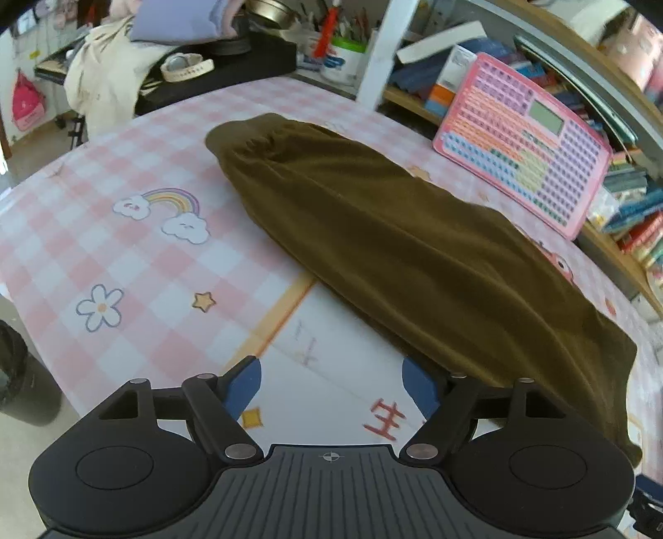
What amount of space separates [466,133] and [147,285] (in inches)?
19.40

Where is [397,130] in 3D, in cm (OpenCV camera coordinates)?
(10.9, -26.1, 46.9)

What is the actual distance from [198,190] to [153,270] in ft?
0.32

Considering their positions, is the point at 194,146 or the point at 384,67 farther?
the point at 384,67

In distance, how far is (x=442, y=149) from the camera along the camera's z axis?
45.1 centimetres

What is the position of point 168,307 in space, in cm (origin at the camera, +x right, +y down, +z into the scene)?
(-10.9, 1.5, 18.6)

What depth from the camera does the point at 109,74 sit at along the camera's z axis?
32.7 centimetres

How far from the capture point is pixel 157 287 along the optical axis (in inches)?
7.55

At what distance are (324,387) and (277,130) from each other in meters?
0.23

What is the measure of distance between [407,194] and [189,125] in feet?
0.93

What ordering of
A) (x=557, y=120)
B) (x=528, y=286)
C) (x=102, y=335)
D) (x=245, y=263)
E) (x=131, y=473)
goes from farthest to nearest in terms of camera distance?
(x=557, y=120)
(x=528, y=286)
(x=245, y=263)
(x=102, y=335)
(x=131, y=473)

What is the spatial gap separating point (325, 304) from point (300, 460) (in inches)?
6.54

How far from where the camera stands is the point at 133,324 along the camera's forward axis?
0.17m

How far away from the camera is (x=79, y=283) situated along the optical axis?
172 mm

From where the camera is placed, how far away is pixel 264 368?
7.15 inches

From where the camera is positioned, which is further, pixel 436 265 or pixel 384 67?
pixel 384 67

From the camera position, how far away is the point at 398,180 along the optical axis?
298 mm

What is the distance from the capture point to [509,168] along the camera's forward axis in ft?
1.41

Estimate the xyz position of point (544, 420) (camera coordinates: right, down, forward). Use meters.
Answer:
(0.056, 0.036, 0.062)

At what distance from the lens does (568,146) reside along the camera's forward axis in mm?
384

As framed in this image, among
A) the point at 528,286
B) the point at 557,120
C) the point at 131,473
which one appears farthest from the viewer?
the point at 557,120

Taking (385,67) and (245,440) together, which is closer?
(245,440)

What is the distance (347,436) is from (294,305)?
9.5cm
